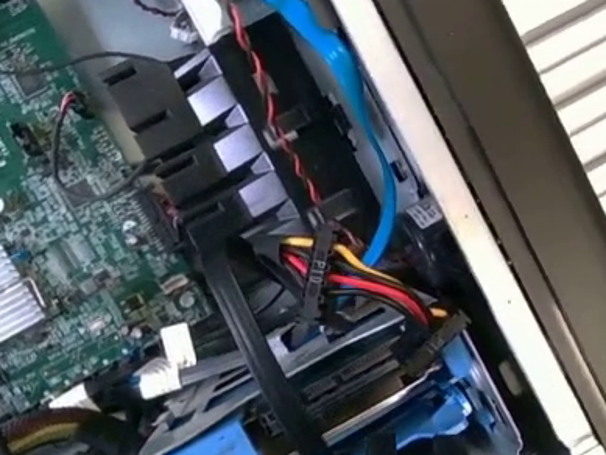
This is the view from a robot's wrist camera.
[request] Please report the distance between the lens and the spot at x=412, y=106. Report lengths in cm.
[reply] about 17.6 cm
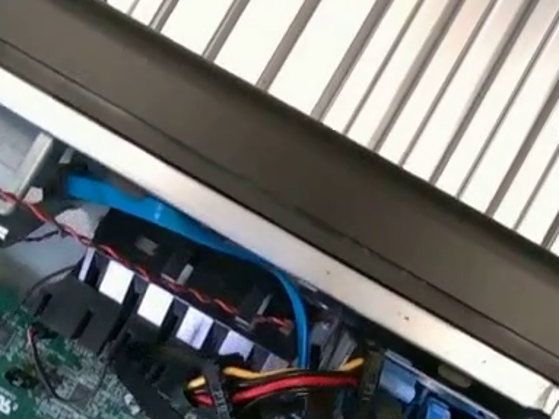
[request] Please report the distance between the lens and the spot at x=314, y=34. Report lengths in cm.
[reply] about 37.4 cm
